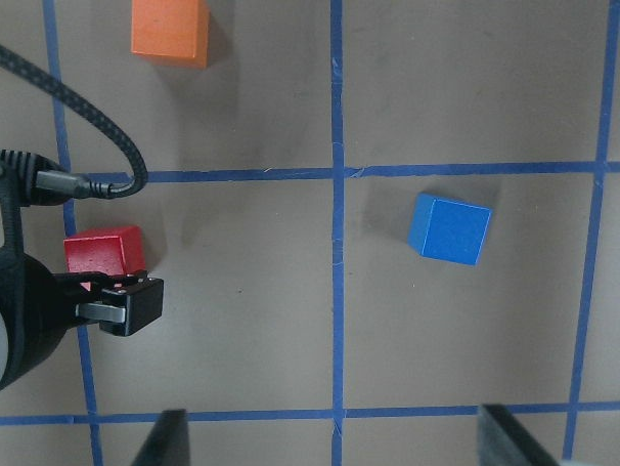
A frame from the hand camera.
Would a 0.4 m advance of the TCP along its approach vector fall short of the orange block at (168, 28)? Format: JSON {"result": false}
Along the approach direction, how far is the blue block at (448, 227) past the fingertips? Measure in m. Format: JSON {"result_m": 0.233}
my fingertips and the red block at (112, 251): how far apart? Measure in m. Format: JSON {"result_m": 0.289}
Is the blue block at (448, 227) on the gripper's right or left side? Format: JSON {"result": "right"}
Check whether the orange block at (168, 28) lies right of the TCP. Format: JSON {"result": false}
